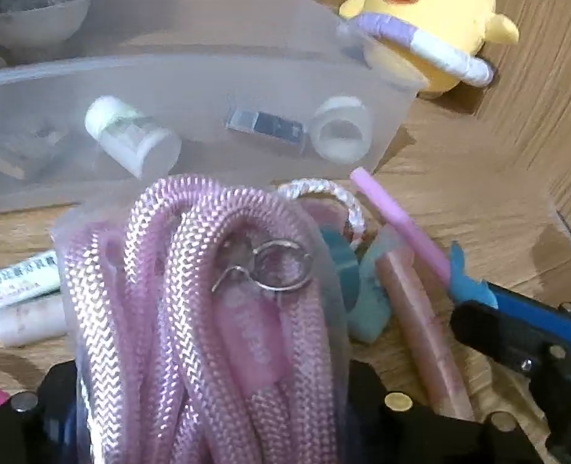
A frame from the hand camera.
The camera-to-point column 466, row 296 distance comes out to 146 mm.
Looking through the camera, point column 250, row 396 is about 80 mm away.
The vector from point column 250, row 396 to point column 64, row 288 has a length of 51 mm.
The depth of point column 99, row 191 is 163 mm.
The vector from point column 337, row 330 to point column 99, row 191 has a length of 129 mm.
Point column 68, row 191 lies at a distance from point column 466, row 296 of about 183 mm.
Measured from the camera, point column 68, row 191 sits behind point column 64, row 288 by 75 mm.
